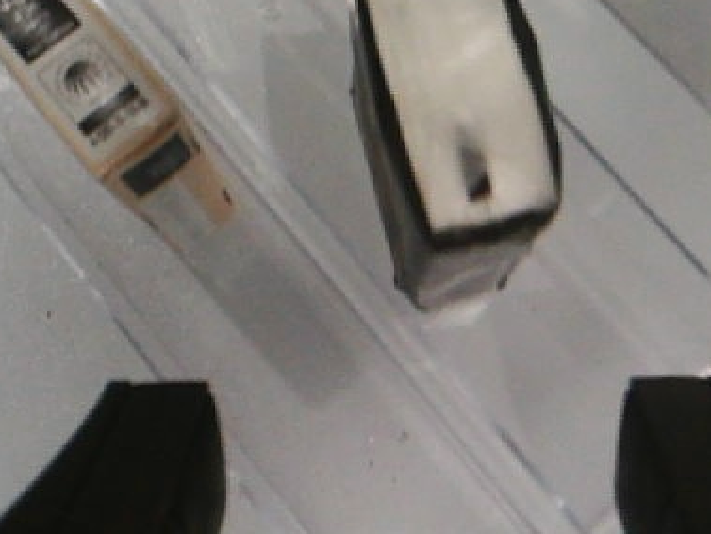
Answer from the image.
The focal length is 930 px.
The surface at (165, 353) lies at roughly 28.8 centimeters from the camera.
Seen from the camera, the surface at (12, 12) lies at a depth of 21.5 centimeters.
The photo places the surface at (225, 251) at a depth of 29.4 centimeters.
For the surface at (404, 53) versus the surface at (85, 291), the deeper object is the surface at (85, 291).
